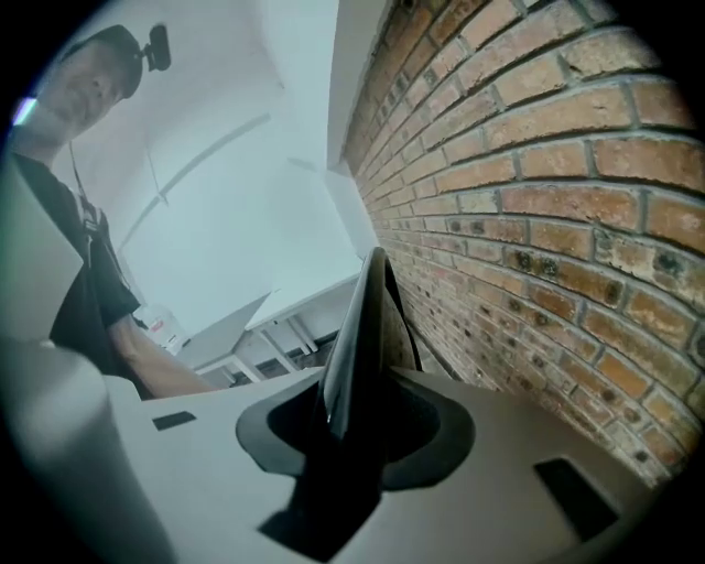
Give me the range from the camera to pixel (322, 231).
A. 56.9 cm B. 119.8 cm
B.
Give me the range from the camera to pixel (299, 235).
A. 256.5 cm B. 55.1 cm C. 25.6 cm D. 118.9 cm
D.
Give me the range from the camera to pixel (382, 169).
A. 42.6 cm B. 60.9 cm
B.
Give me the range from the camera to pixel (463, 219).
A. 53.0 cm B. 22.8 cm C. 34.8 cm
C.
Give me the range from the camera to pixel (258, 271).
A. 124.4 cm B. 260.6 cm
A.
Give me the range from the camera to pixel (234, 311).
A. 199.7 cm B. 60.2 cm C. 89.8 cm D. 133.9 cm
D.
